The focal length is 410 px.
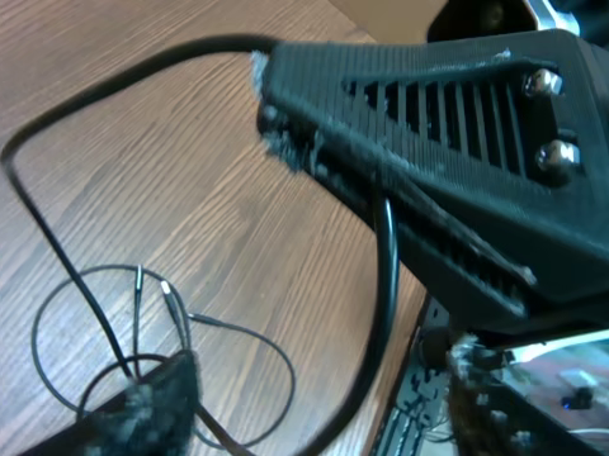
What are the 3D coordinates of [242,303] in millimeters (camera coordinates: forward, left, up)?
(538, 79, -98)

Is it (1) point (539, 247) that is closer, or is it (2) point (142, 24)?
(1) point (539, 247)

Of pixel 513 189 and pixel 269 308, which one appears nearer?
pixel 513 189

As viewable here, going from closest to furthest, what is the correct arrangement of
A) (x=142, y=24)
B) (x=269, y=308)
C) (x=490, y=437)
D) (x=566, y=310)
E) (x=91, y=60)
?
(x=490, y=437), (x=566, y=310), (x=269, y=308), (x=91, y=60), (x=142, y=24)

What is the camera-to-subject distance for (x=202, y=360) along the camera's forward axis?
1.612 feet

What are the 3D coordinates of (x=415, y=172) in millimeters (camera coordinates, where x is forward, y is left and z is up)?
(82, -22, 11)

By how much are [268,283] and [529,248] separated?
49.6 centimetres

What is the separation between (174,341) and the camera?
1.600 ft

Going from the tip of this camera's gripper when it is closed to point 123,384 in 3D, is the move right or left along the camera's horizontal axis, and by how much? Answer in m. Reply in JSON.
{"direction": "left", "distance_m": 0.198}

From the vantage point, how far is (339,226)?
649 millimetres

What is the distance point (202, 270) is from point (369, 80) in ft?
1.55

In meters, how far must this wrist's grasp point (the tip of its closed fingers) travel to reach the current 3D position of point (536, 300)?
0.05

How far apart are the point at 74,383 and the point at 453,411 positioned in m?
0.45

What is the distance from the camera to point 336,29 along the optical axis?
84.1 cm

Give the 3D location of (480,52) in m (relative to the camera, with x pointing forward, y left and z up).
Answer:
(0.098, -0.043, 0.043)

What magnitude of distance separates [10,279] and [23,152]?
0.16 metres

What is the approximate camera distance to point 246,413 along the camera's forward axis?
1.600 feet

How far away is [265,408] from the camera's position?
1.636 ft

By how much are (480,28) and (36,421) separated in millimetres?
492

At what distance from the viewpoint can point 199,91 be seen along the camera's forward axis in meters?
0.64

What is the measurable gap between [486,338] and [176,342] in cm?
42.6

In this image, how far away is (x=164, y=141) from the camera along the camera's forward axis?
0.58m

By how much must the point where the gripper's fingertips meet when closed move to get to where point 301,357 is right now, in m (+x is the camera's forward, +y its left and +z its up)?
(0.446, 0.008, -0.137)

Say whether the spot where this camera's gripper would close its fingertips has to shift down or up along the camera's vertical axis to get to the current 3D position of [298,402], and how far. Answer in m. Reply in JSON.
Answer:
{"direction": "down", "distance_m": 0.185}

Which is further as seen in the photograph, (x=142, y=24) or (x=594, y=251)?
(x=142, y=24)

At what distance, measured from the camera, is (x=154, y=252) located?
0.52m

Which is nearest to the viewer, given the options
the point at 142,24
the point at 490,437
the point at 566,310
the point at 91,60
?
the point at 490,437
